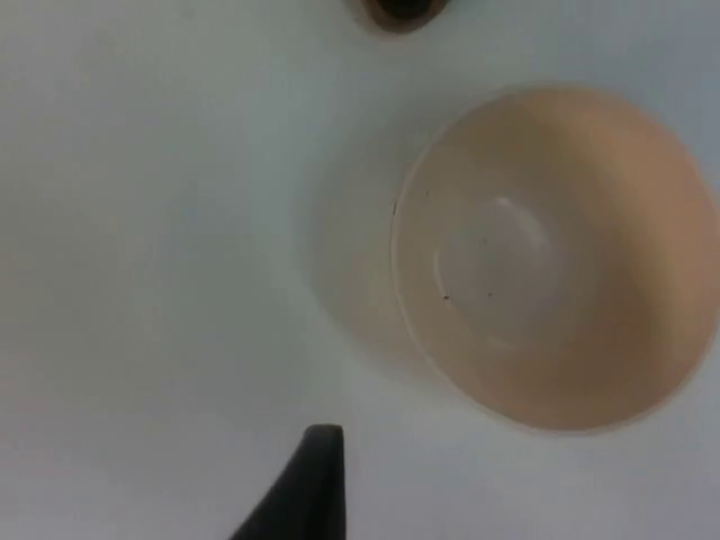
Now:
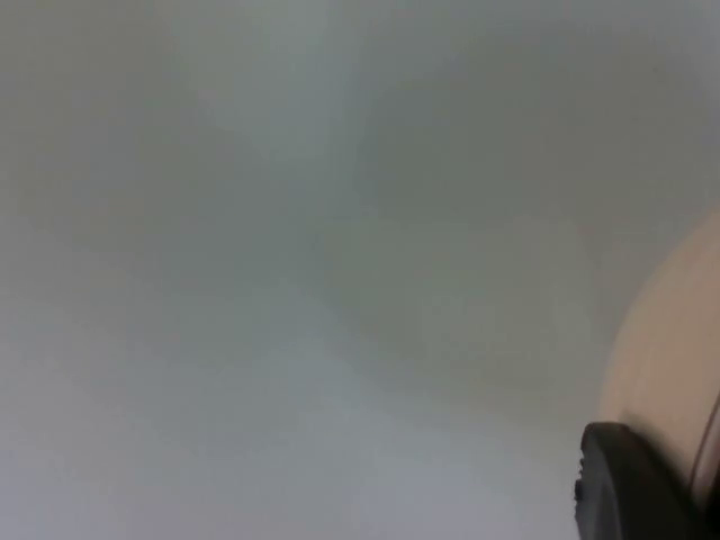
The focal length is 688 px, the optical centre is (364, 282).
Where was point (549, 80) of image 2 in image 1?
[310, 189]
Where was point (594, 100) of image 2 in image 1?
[342, 192]
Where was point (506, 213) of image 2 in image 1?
[311, 276]
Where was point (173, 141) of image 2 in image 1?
[85, 297]
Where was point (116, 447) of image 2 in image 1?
[101, 503]
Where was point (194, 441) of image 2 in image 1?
[151, 484]
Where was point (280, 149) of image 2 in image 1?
[153, 281]
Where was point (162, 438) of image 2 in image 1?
[130, 488]
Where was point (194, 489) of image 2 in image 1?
[160, 517]
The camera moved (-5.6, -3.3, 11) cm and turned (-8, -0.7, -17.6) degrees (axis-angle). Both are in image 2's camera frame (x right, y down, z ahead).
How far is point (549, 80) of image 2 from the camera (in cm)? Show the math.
Same point in image 1: (310, 189)
Lens distortion: small
Without the rotation = (310, 189) rotated by (8, 0.7, 17.6) degrees = (363, 79)
Shift in x = 363 - 549 = -186 px
Pixels from centre = 363 - 364 = -1 px
Depth = (focal length · move right - pixels from centre · move ahead) / shift = (688 · (-5.6) - (-1) · 11) / (-186) = (-3852.8 - (-11)) / (-186) = -3841.8 / (-186) = 20.7 cm
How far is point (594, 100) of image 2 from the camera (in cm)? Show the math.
Same point in image 1: (342, 192)
Lens distortion: small
Without the rotation = (342, 192) rotated by (8, 0.7, 17.6) degrees = (394, 92)
Shift in x = 394 - 594 = -200 px
Pixels from centre = 394 - 364 = 30 px
Depth = (focal length · move right - pixels from centre · move ahead) / shift = (688 · (-5.6) - 30 · 11) / (-200) = (-3852.8 - 330) / (-200) = -4182.8 / (-200) = 20.9 cm
